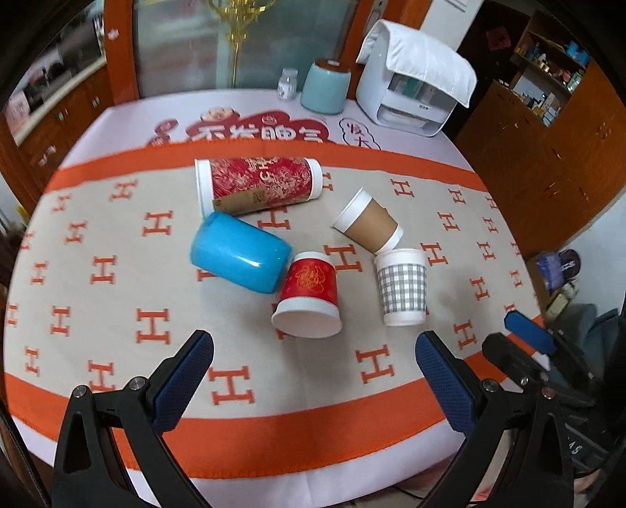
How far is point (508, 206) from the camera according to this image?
1444 mm

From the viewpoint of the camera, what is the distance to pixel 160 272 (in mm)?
270

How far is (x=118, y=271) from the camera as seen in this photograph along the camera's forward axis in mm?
253

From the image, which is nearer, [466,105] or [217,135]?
[217,135]

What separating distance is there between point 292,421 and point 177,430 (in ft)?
0.441

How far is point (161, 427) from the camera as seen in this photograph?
58 millimetres

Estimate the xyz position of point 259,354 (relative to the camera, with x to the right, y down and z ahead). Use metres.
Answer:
(-0.059, 0.101, 0.256)

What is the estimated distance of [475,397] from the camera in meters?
0.063

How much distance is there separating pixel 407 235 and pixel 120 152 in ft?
1.972

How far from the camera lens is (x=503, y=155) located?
1374 millimetres

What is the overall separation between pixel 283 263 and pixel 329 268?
50mm

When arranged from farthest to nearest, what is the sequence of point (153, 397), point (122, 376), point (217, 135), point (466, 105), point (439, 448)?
point (466, 105)
point (217, 135)
point (439, 448)
point (122, 376)
point (153, 397)

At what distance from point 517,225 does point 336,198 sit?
1.914 metres

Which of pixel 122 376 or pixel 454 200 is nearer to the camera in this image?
pixel 122 376

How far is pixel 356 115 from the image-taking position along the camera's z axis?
0.567 meters

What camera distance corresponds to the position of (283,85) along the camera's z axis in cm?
49.5

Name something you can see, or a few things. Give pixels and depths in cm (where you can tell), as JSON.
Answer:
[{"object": "brown paper cup", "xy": [370, 224], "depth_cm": 30.8}, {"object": "table", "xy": [98, 305]}, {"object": "tall red patterned tumbler", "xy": [259, 187], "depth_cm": 28.8}, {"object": "red paper cup", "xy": [308, 299], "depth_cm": 22.9}, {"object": "white machine", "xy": [414, 97], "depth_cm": 49.4}, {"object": "blue plastic cup", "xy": [238, 257], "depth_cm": 24.7}]

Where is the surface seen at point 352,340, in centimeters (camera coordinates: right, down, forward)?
(5.1, 9.3, 28.7)
